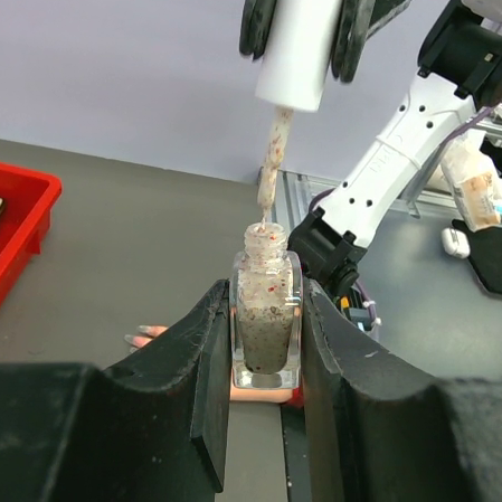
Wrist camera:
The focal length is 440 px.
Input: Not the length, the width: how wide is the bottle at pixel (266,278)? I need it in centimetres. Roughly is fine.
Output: 2cm
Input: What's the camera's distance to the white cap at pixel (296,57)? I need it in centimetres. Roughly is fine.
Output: 10cm
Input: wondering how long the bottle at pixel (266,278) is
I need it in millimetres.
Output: 48mm
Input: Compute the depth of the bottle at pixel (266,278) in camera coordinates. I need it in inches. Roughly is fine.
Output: 5in
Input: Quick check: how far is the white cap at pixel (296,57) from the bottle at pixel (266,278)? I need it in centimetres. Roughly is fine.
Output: 6cm
